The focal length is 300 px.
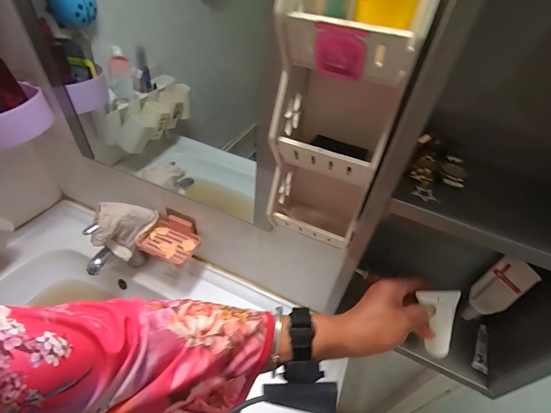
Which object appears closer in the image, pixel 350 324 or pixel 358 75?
pixel 358 75

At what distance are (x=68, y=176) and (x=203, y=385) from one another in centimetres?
70.5

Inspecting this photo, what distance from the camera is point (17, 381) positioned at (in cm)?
18.4

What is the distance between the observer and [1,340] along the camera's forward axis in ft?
0.610

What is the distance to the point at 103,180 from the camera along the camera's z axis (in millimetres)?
753

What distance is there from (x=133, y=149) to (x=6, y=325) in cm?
82.6

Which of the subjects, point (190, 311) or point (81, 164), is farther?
point (81, 164)

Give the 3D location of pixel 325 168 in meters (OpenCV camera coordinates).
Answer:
(0.058, -0.044, 0.344)

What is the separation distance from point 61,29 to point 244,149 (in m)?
1.106

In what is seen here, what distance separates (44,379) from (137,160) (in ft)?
3.244

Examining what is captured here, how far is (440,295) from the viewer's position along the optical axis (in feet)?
1.120

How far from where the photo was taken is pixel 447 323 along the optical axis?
0.352 m

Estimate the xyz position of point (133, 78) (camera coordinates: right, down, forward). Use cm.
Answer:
(-43.3, -39.1, 90.1)

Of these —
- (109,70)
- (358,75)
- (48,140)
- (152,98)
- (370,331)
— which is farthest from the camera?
(152,98)

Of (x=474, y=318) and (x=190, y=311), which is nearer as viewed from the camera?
(x=190, y=311)

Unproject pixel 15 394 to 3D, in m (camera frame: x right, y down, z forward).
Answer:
(-0.161, 0.117, 0.183)

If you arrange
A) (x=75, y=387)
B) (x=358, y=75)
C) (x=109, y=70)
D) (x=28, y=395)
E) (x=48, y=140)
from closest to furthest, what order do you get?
(x=28, y=395), (x=75, y=387), (x=358, y=75), (x=48, y=140), (x=109, y=70)

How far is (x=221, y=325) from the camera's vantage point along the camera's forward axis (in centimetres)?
29.1

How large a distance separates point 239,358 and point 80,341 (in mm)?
136

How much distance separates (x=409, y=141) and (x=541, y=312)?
0.332 m

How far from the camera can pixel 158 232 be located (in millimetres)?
711

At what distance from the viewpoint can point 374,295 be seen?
1.095ft

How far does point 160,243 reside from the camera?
0.690m
